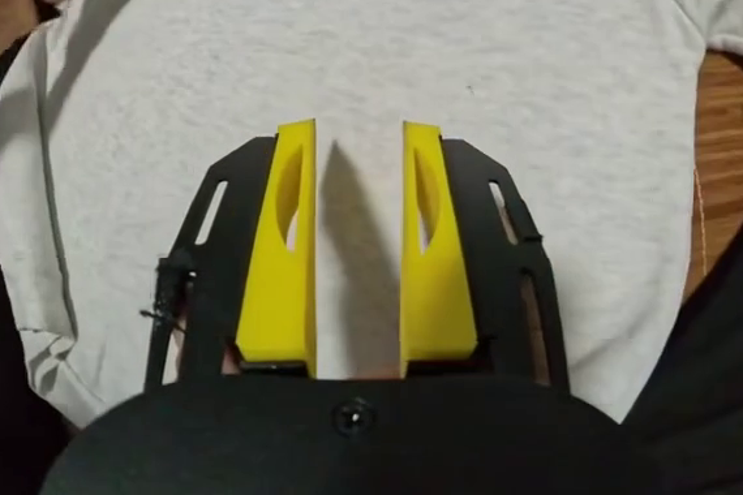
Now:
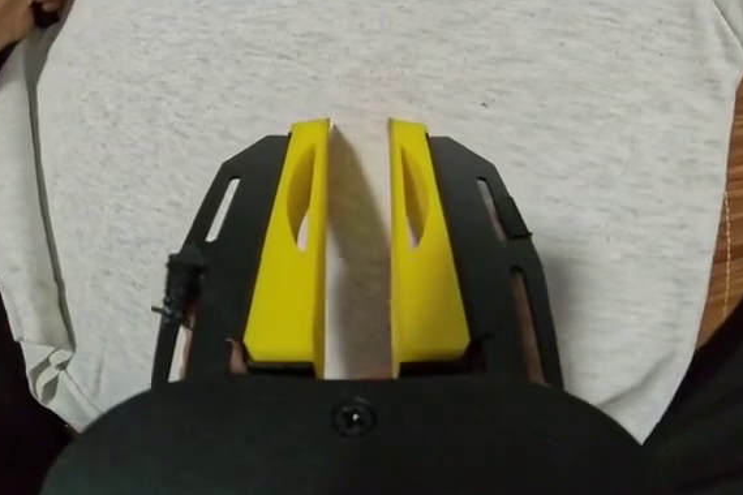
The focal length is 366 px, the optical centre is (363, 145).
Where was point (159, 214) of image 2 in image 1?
[170, 198]
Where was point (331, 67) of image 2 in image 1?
[335, 59]
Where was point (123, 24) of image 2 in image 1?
[136, 26]
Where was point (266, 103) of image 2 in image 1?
[275, 93]
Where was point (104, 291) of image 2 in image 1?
[111, 275]
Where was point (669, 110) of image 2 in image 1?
[636, 90]
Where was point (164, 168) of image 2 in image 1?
[177, 154]
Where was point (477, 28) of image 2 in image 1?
[464, 24]
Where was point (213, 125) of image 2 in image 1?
[225, 114]
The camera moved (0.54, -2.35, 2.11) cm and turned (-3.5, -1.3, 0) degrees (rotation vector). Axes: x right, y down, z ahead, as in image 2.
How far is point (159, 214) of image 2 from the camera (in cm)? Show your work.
Same point in image 1: (170, 198)
Lens distortion: too large to triangulate
Depth ≈ 21.6 cm
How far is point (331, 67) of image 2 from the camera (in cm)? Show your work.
Same point in image 1: (335, 59)
Lens distortion: small
With the camera's turn undone = (335, 59) rotated by (3.5, 1.3, 0) degrees = (343, 35)
Parallax in y = 35 - 67 = -32 px
Pixels from centre = 35 - 145 = -110 px
Depth = (focal length * move down - pixels from centre * move ahead) / parallax = (366 * (-2.35) - (-110) * 2.11) / (-32) = (-860.1 - (-232.1)) / (-32) = -628 / (-32) = 19.6 cm
